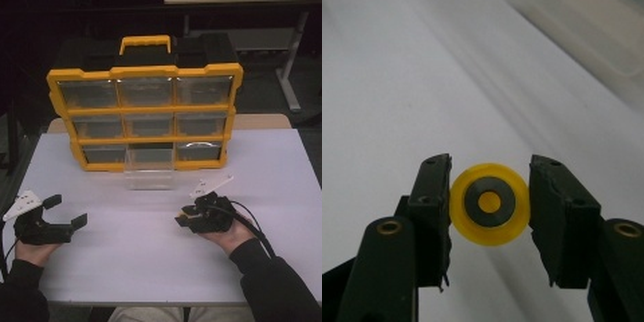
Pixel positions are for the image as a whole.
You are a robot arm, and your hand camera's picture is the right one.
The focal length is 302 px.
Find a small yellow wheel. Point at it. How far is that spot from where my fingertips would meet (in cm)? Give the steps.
Where the fingertips would meet: pixel (483, 173), depth ≈ 11.2 cm
Small yellow wheel: pixel (490, 203), depth ≈ 8.6 cm
Forward = object depth - fingertip depth = 8.6 - 11.2 = -2.6 cm
Right of the fingertips ≈ 0.0 cm
Down from the fingertips ≈ 0.7 cm
Straight-line distance = √(forward² + right² + down²) = √((-2.6)² + 0.0² + 0.7²) = 2.7 cm
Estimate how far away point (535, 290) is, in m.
0.130
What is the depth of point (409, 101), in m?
0.189
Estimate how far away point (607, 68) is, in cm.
18.6
